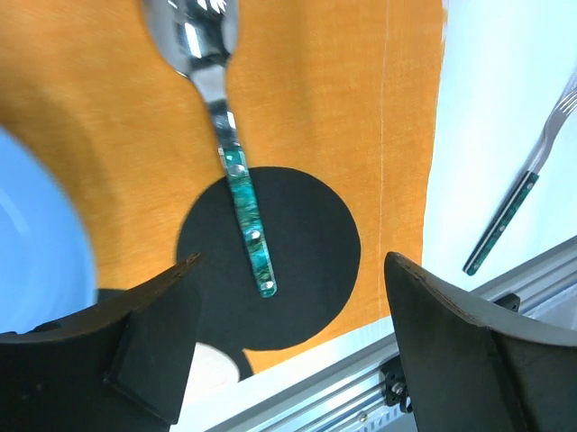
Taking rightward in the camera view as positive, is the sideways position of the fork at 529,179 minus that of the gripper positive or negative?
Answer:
positive
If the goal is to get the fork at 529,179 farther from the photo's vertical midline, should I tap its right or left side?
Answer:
left
